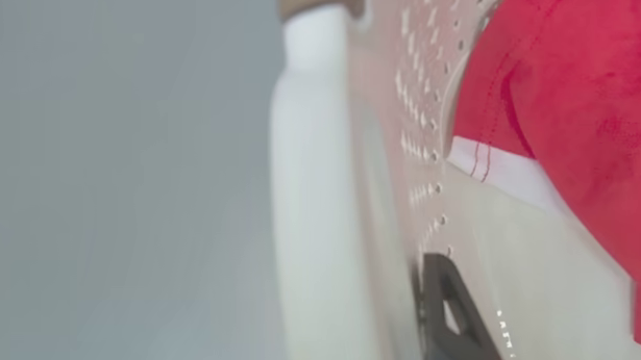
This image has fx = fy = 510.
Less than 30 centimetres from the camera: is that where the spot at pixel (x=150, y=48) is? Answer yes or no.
Yes.
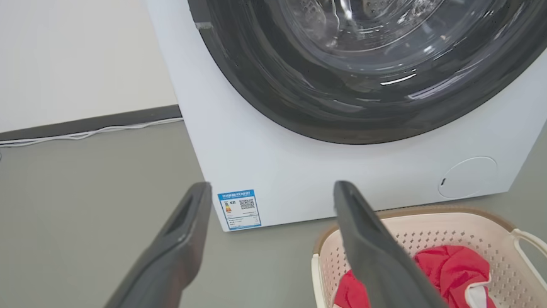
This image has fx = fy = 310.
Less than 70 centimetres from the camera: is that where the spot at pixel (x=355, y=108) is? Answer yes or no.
Yes.
